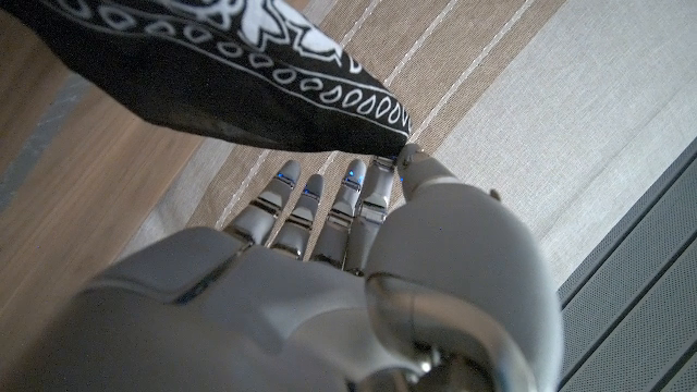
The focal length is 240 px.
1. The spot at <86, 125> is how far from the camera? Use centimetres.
Roughly 24.2 cm.
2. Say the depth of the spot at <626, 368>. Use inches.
Roughly 40.1 in.
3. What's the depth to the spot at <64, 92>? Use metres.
Roughly 0.205 m.
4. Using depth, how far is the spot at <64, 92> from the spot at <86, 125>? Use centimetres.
Roughly 4.6 cm.
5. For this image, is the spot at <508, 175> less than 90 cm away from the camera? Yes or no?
Yes.
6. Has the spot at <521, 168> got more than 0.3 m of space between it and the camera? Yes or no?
Yes.
